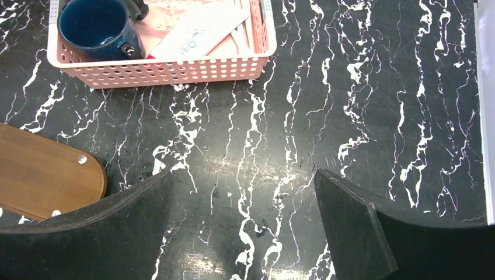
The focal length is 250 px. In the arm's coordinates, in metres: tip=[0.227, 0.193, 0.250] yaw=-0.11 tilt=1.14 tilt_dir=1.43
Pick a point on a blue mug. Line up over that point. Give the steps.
Blue mug: at (97, 26)
Going straight down, the gripper lands at: (231, 196)
Error right in the image ≈ -0.203 m
Error up in the image ≈ 0.248 m
Image right, in the arm's axes = (cos(yaw), sin(yaw)) = (cos(-0.11), sin(-0.11)) = (0.994, -0.110)
Image up, in the arm's axes = (-sin(yaw), cos(yaw)) = (0.110, 0.994)
Move = error right × image right + error up × image up = -0.203 × (0.994, -0.110) + 0.248 × (0.110, 0.994) = (-0.175, 0.269) m
Target = tip + move = (0.227, 0.193) + (-0.175, 0.269) = (0.052, 0.462) m
Length of the move = √((-0.175)² + 0.269²) = 0.321 m
Lined up already (within 0.02 m)? 0.321 ≥ 0.02, so no
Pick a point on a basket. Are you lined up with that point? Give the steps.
Basket: at (175, 69)
Going straight down, the gripper lands at: (231, 196)
Error right in the image ≈ -0.081 m
Error up in the image ≈ 0.173 m
Image right, in the arm's axes = (cos(yaw), sin(yaw)) = (cos(-0.11), sin(-0.11)) = (0.994, -0.110)
Image up, in the arm's axes = (-sin(yaw), cos(yaw)) = (0.110, 0.994)
Move = error right × image right + error up × image up = -0.081 × (0.994, -0.110) + 0.173 × (0.110, 0.994) = (-0.061, 0.181) m
Target = tip + move = (0.227, 0.193) + (-0.061, 0.181) = (0.166, 0.374) m
Length of the move = √((-0.061)² + 0.181²) = 0.191 m
Lined up (within 0.02 m)? 0.191 ≥ 0.02, so no
